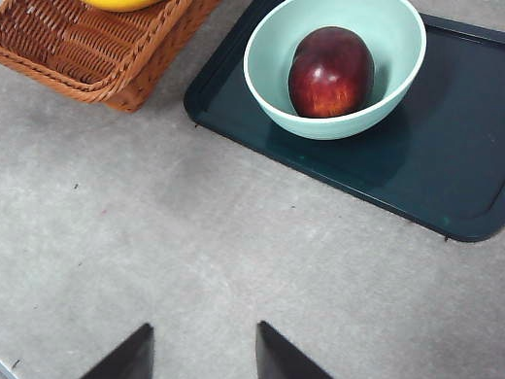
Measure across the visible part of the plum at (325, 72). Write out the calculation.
Physical span ≈ 5.6 cm
Endpoints: (289, 72), (372, 72)
Span in the image = 372 - 289 = 83 px
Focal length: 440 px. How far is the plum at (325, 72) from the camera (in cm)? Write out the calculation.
Depth = focal length · physical span / span in the image = 440 · 5.6 / 83 = 29.7 cm
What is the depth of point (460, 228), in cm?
28.3
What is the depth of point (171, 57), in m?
0.417
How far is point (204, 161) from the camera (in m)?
0.370
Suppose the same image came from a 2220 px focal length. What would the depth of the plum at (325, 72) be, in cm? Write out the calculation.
Depth = focal length · physical span / span in the image = 2220 · 5.6 / 83 = 149.8 cm
